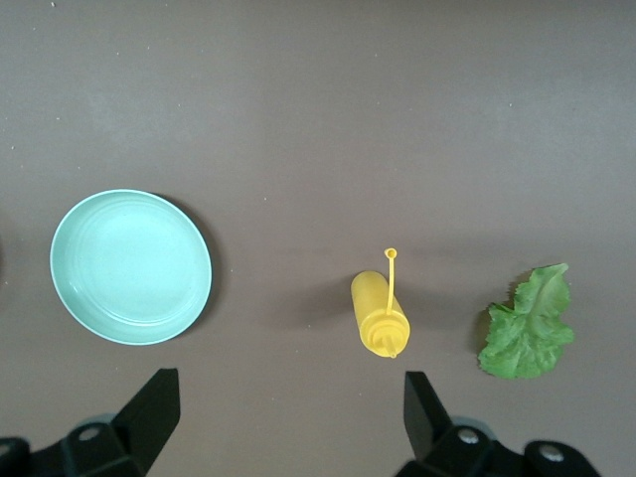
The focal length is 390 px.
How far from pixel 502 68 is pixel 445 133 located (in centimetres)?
9.8

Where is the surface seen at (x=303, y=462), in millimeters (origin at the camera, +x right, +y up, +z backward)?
(-25, -322, -553)

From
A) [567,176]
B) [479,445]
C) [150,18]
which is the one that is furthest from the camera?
[567,176]

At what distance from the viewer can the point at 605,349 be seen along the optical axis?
0.520 meters

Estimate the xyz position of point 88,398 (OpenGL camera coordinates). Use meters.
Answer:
(-0.324, -0.222, -0.533)

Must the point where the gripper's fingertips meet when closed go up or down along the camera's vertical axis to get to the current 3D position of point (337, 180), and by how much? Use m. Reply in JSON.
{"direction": "up", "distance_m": 0.133}

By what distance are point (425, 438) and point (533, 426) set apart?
0.544 metres

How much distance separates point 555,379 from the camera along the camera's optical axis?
1.736 ft

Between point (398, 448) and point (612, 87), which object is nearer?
point (612, 87)

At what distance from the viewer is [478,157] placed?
470mm

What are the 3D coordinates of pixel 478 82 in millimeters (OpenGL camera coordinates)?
(187, 187, -453)

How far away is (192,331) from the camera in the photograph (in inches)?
20.21

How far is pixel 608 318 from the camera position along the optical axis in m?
0.512

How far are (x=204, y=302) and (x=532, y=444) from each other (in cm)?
42.9

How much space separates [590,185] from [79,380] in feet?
2.371

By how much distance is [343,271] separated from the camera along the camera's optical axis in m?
0.497

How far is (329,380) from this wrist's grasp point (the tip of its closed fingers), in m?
0.388

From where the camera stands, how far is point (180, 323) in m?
0.489

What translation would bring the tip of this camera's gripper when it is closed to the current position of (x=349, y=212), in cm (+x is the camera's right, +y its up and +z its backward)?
(4.7, 9.5, -31.8)

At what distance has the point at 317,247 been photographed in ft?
1.611

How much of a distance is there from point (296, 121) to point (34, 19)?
12.65 inches

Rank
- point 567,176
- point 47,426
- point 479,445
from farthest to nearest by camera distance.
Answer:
point 47,426 > point 567,176 > point 479,445

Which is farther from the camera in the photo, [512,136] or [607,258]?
[607,258]

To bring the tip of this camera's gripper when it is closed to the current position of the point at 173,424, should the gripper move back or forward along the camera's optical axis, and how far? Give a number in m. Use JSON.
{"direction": "back", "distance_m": 0.020}

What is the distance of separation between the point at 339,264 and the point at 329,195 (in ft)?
0.295

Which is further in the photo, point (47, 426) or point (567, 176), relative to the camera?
point (47, 426)

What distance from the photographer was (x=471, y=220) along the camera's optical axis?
1.591 feet
